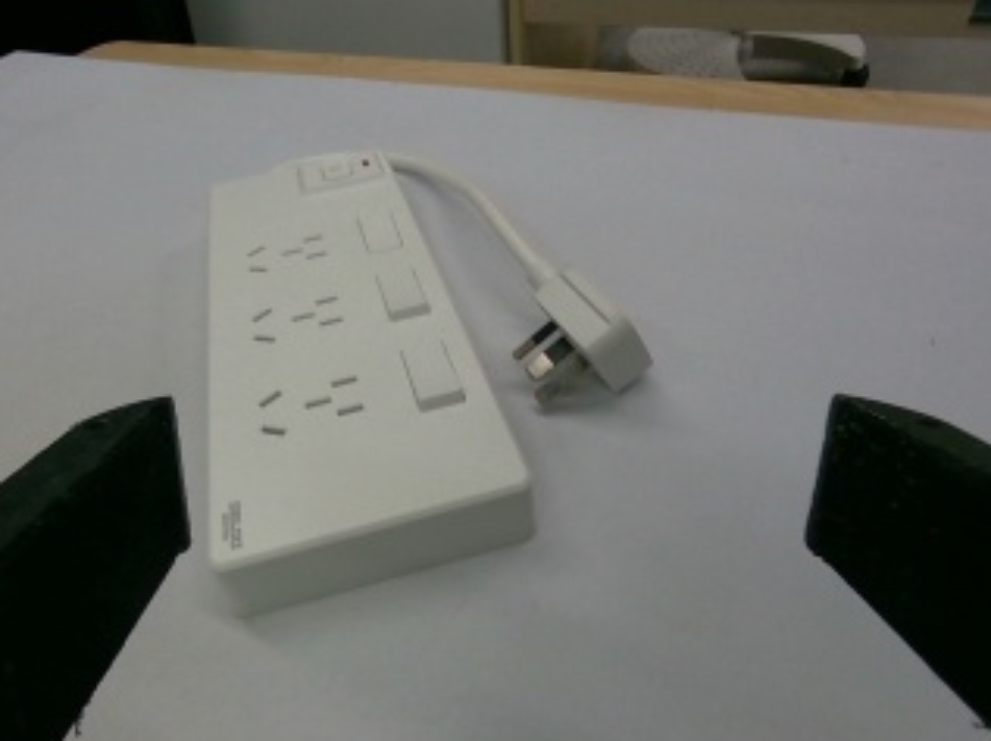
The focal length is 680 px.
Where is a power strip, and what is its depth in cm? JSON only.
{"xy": [373, 479], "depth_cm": 18.2}
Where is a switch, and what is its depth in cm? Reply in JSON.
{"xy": [436, 386], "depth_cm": 20.3}
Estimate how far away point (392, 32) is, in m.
1.55
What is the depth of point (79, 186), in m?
0.39
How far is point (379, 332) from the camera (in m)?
0.23
